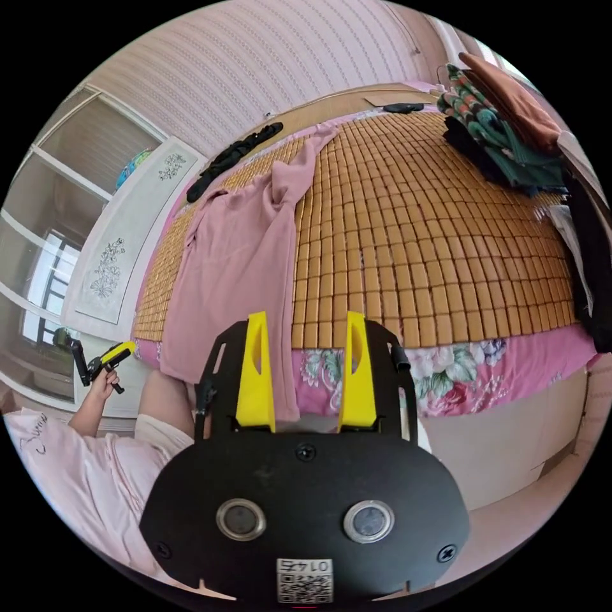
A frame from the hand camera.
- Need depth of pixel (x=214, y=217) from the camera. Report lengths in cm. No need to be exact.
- approximately 52 cm
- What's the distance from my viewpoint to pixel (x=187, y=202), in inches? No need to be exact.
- approximately 38 in
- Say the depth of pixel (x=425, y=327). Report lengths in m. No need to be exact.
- approximately 0.21 m
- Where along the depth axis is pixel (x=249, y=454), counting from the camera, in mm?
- approximately 42 mm
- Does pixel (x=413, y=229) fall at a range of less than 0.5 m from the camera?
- yes
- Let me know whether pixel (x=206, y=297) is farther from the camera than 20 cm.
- yes
